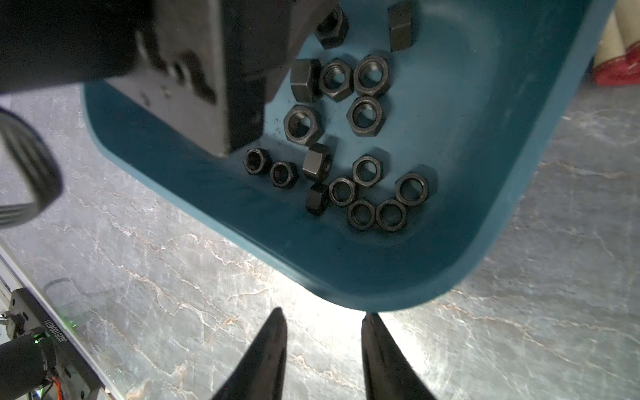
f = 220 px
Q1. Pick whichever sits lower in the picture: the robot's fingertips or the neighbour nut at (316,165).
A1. the robot's fingertips

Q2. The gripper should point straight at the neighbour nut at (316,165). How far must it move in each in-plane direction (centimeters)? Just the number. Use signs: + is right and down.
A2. -0.3, -4.1

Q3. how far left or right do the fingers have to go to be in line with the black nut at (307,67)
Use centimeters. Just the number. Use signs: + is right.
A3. -0.9

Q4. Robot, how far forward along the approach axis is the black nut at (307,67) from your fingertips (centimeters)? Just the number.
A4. 9.4

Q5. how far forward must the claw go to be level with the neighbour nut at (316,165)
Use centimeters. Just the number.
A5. 7.1

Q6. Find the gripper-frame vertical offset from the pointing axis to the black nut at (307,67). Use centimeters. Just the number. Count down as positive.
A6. -9.2

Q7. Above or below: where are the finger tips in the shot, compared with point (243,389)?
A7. above

